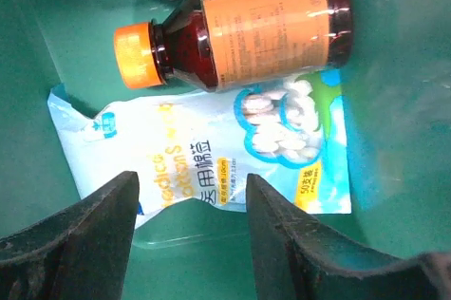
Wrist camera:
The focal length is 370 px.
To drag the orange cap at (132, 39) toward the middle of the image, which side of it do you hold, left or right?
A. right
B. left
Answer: A.
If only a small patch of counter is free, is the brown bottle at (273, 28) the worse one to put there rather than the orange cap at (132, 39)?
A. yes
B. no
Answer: A.
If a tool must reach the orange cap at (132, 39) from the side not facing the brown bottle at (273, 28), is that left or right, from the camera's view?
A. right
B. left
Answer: B.
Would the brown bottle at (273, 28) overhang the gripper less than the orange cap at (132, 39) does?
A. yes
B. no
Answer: B.
